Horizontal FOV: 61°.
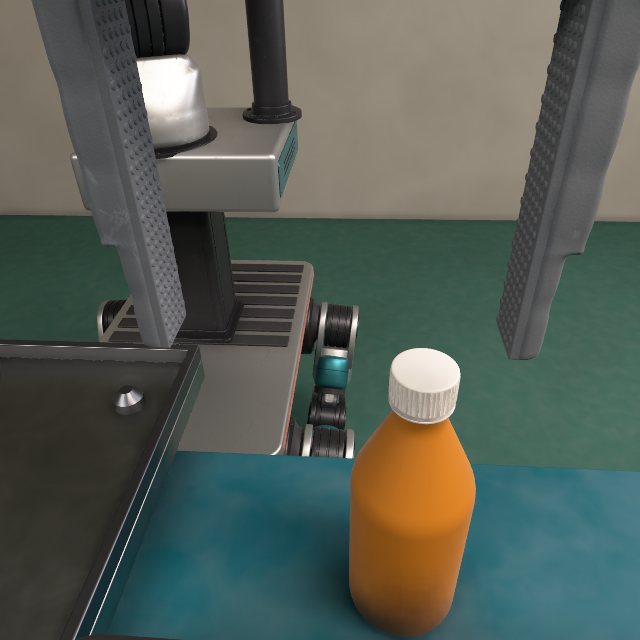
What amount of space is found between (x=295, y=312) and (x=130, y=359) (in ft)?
1.582

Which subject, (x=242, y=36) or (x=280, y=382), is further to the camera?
(x=242, y=36)

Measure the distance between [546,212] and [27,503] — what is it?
16.63 inches

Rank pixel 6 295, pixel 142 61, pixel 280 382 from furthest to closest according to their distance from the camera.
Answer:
pixel 6 295 → pixel 280 382 → pixel 142 61

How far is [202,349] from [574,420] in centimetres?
108.3

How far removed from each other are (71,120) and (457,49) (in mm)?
2307

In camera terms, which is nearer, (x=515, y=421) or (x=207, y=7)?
(x=515, y=421)

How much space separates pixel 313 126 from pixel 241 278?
4.813 ft

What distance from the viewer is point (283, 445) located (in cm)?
75.3

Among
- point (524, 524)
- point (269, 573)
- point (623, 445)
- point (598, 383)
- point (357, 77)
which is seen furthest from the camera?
point (357, 77)

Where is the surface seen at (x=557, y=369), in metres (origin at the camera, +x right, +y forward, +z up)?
(0.728, 1.658, -0.152)

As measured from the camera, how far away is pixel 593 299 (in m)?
1.970

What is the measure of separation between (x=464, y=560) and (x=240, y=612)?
0.537ft

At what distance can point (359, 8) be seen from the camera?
2085 millimetres

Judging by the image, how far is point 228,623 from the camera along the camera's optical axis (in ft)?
1.189

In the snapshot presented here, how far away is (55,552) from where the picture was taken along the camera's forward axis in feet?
1.248

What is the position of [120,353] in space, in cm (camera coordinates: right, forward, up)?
(-20.2, 54.7, -3.4)

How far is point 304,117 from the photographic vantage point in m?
2.335

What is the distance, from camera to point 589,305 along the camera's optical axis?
1938 mm

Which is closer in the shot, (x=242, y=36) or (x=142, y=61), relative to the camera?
(x=142, y=61)

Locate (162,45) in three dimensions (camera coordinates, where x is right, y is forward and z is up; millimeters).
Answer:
(-189, 648, 329)

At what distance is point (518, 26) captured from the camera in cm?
207.9

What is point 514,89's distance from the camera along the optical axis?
2208mm
